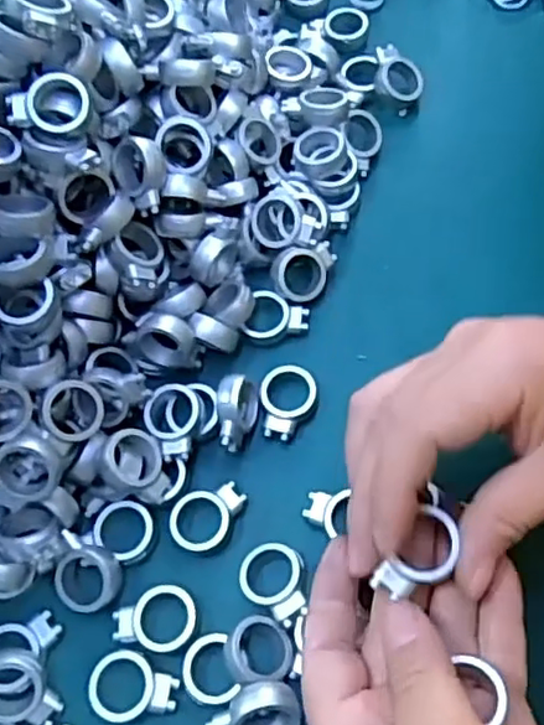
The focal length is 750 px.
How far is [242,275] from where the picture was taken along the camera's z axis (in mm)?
368

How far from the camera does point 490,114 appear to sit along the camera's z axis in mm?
402

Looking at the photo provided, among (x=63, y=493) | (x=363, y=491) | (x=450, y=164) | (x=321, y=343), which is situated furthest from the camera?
(x=450, y=164)

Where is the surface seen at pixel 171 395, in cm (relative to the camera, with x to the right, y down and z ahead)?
(-4.5, 1.5, 34.0)

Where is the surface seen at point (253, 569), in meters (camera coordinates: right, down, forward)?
(-0.007, 0.084, 0.309)

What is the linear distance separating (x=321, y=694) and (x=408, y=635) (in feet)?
0.108

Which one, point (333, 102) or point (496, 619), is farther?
point (333, 102)

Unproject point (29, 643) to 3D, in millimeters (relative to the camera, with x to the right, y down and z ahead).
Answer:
(-97, 112, 305)

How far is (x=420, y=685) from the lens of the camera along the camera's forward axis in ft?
0.714

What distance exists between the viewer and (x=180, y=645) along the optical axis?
0.300 m

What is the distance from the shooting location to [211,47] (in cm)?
35.5

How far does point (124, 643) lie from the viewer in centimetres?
30.3

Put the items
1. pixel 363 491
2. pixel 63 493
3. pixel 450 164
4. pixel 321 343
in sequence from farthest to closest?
pixel 450 164, pixel 321 343, pixel 63 493, pixel 363 491

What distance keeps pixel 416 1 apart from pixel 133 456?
0.320 m

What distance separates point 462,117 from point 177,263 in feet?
0.581

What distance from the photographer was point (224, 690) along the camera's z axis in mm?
292

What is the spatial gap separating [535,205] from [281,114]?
0.138 meters

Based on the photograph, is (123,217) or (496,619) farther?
(123,217)

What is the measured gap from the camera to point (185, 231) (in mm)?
350

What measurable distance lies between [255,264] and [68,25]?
0.134m

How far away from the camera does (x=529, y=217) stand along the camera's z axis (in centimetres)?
37.9

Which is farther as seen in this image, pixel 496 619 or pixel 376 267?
pixel 376 267

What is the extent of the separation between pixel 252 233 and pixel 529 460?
0.585ft
